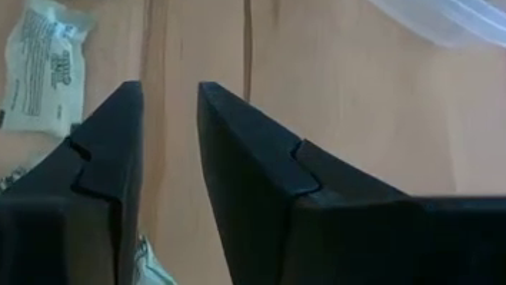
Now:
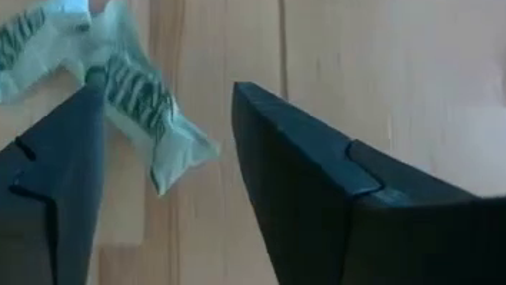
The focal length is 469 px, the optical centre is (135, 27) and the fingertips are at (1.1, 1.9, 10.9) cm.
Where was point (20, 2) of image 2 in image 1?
[26, 154]
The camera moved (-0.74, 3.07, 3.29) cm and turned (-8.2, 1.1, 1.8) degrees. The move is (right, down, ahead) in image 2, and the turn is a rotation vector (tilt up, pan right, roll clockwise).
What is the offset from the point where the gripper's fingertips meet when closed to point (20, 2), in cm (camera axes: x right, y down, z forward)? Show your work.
Match in image 1: (26, 154)
Lens distortion: small
Corrected for the turn = (26, 154) rotated by (8.2, -1.1, -1.8) degrees = (23, 88)
Shift in y = 88 - 2 = 86 px
Pixels from centre = 88 - 27 = 61 px
Depth = (focal length × move down - pixels from centre × move ahead) / shift = (469 × 3.07 - 61 × 3.29) / 86 = (1439.83 - 200.69) / 86 = 1239.14 / 86 = 14.4 cm
Right of the camera = (x - centre x) × depth / focal length = (20 - 135) × 14.4 / 469 = -3.5 cm
Down from the camera = (y - centre y) × depth / focal length = (2 - 27) × 14.4 / 469 = -0.8 cm
Offset = (right, down, depth) - fingertips = (-3.5, -0.8, 14.4) - (1.1, 1.9, 10.9) = (-4.6, -2.7, 3.5) cm
Is that point where the fingertips would close? no
